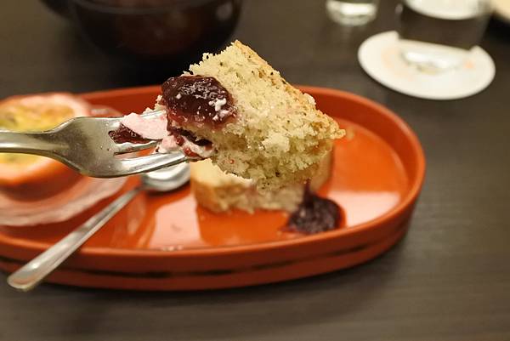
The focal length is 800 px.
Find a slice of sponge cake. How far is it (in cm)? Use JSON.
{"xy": [263, 122], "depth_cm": 24.2}
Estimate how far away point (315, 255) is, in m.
0.296
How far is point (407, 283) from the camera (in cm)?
30.5
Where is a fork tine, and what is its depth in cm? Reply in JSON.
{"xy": [150, 162], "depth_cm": 24.3}
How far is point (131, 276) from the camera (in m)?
0.295
